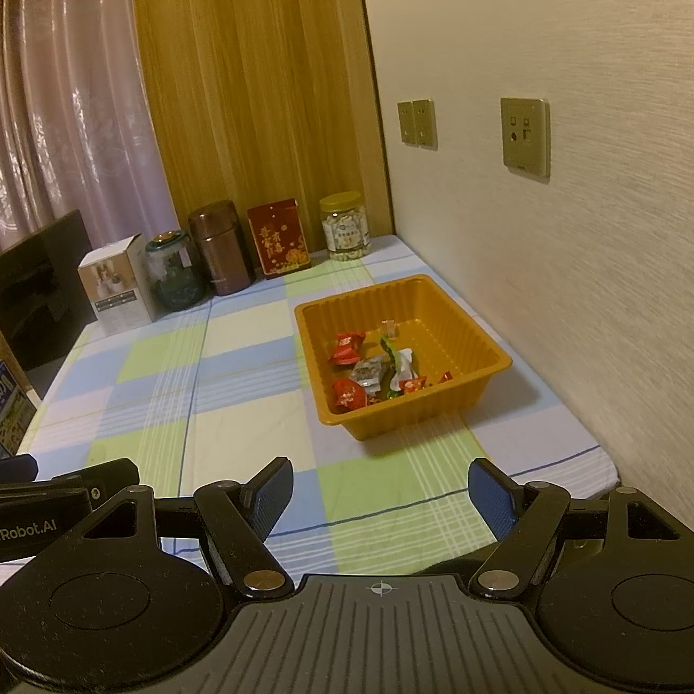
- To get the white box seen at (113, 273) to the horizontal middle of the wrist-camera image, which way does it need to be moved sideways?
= right
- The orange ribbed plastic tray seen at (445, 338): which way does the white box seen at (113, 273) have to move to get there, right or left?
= right
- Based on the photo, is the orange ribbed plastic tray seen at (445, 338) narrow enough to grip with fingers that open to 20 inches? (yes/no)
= Yes
